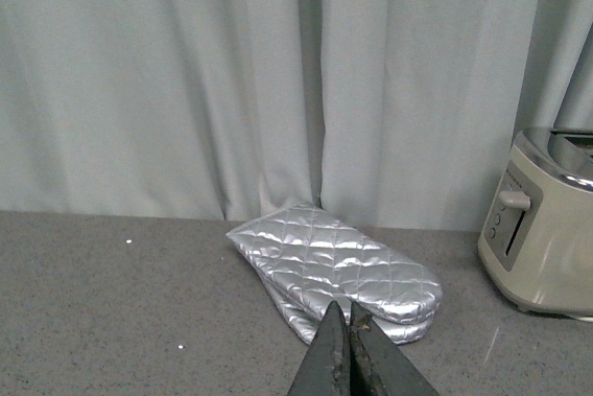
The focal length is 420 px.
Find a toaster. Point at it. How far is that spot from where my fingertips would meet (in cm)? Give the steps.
Where the fingertips would meet: pixel (340, 314), depth ≈ 10.2 cm
Toaster: pixel (554, 242), depth ≈ 43.9 cm
Ahead = object depth - fingertip depth = 43.9 - 10.2 = 33.7 cm
Right of the fingertips ≈ 26.3 cm
Down from the fingertips ≈ -1.4 cm
Distance = sqrt(ahead^2 + right^2 + down^2) = sqrt(33.7^2 + 26.3^2 + (-1.4)^2) = 42.8 cm
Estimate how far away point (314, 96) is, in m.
0.560
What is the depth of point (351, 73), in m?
0.513
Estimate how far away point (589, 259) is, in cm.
43.8
